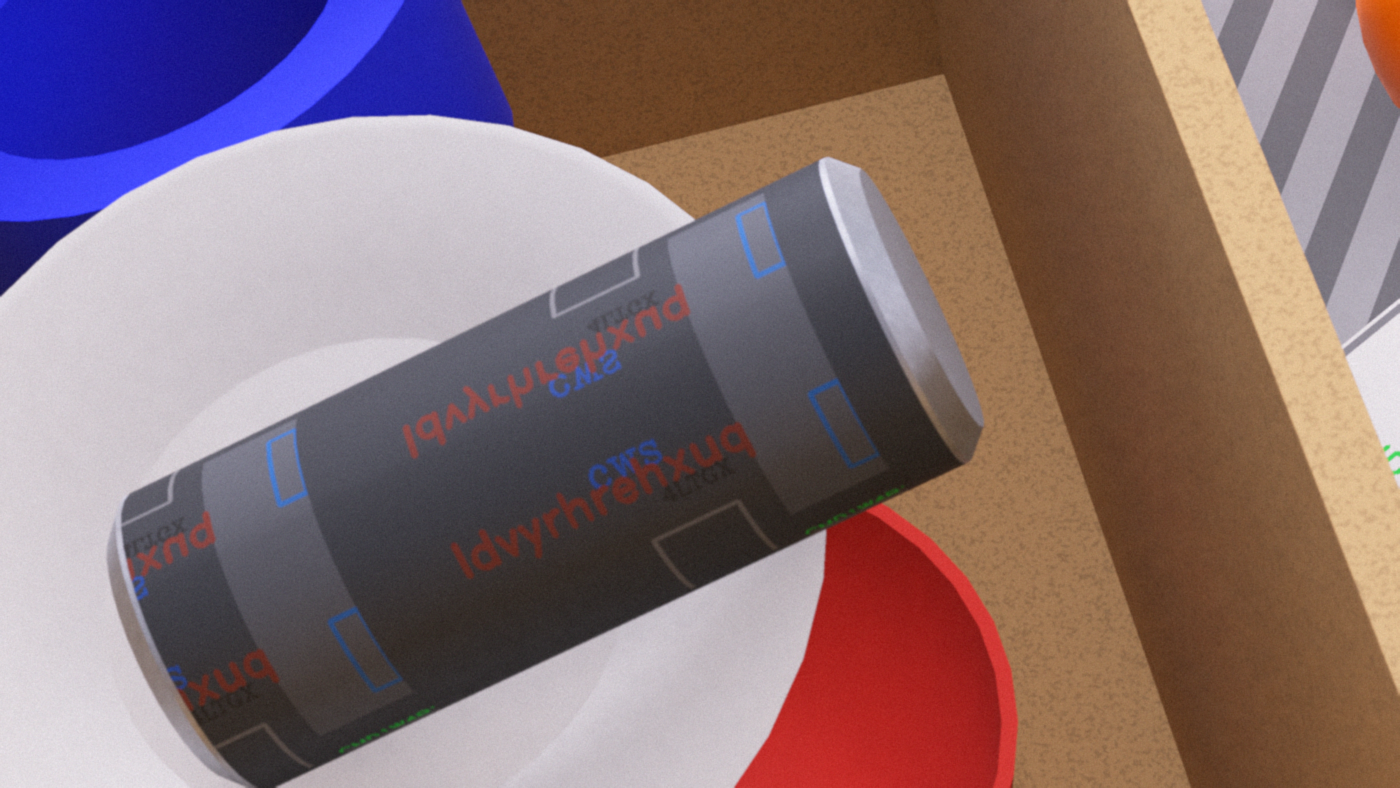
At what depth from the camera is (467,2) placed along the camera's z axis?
0.92 m

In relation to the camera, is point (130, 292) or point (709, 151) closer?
point (130, 292)

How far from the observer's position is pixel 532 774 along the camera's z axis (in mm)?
701

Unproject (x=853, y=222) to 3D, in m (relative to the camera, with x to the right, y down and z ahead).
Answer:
(0.023, -0.026, 0.655)

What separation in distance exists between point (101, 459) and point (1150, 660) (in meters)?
0.23

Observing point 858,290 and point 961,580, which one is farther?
point 961,580

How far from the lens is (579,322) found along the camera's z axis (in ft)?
2.18

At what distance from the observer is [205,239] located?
74.5 cm

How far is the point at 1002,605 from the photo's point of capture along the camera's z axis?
0.87m

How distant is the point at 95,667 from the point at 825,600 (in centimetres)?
17.4

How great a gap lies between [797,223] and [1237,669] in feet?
0.44

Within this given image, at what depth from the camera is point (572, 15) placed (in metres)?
0.93

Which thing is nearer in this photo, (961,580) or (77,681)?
(77,681)

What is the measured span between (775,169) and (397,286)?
0.23 metres

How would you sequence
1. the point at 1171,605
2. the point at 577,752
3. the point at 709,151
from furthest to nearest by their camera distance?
the point at 709,151 → the point at 1171,605 → the point at 577,752

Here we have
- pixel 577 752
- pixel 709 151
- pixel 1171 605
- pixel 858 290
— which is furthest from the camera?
pixel 709 151

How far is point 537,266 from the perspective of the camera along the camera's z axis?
0.73 m

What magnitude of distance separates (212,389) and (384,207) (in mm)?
43

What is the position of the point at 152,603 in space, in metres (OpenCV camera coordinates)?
(-0.085, 0.033, 0.669)

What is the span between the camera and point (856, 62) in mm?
958

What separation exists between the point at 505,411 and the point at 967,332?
273 millimetres

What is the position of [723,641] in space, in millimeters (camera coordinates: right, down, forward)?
(4, 40, 696)

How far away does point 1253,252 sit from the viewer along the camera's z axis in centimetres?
64.1
